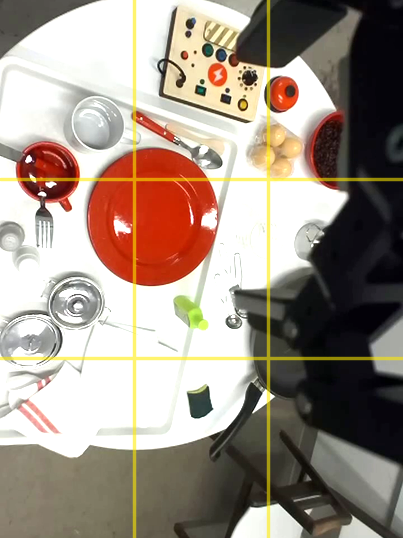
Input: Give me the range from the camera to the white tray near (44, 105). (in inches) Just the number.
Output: 25.7
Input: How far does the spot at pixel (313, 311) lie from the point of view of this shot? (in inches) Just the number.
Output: 4.2
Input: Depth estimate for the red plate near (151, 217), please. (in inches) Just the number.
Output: 30.5
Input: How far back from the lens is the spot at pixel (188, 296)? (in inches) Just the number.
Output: 33.9
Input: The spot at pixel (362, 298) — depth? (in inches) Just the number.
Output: 3.9
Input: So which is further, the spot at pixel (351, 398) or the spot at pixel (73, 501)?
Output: spot at pixel (73, 501)
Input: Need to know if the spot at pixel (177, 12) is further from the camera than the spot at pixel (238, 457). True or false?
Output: false
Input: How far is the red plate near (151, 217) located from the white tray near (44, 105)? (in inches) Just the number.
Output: 10.1
